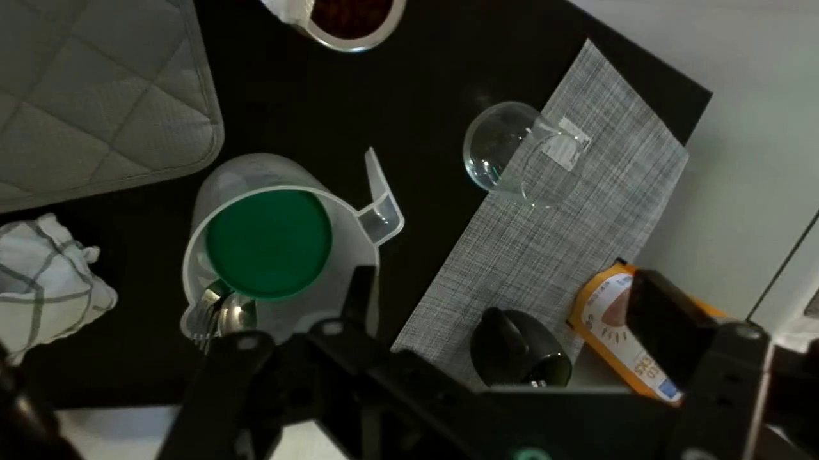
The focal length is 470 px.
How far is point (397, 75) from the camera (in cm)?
42.4
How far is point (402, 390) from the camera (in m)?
0.086
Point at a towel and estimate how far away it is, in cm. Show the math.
Location: (55, 296)
Opposite edges: (21, 222), (65, 336)
Span in pixels = √((65 - 21)² + (336 - 222)²) = 122 px
Actual span ≈ 8.7 cm
Distance from the camera = focal length · actual span / span in pixels = 470 · 8.7 / 122 = 33.5 cm
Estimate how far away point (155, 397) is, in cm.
45.8
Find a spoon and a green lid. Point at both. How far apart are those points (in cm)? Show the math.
Spoon: at (237, 315), depth ≈ 32.8 cm
Green lid: at (269, 240), depth ≈ 33.2 cm
Difference across the image ≈ 5.6 cm
Depth difference = 33.2 - 32.8 = 0.4 cm
Straight-line distance = √(difference across the image² + depth difference²) = √(5.6² + 0.4²) = 5.6 cm
